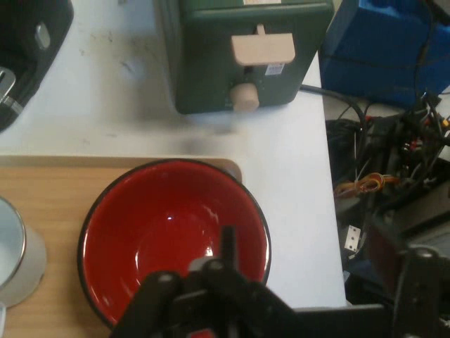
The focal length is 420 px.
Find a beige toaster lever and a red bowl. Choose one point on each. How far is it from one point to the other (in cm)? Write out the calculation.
Beige toaster lever: at (261, 48), depth ≈ 33.6 cm
Red bowl: at (158, 218), depth ≈ 40.2 cm
Offset in the image plane ≈ 16.9 cm
Depth offset = 40.2 - 33.6 = 6.6 cm
Distance = sqrt(offset in the image plane^2 + depth offset^2) = sqrt(16.9^2 + 6.6^2) = 18.1 cm
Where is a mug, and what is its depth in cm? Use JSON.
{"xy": [22, 246], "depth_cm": 31.2}
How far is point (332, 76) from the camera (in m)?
1.10
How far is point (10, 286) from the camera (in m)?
0.32
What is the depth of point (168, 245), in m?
0.40
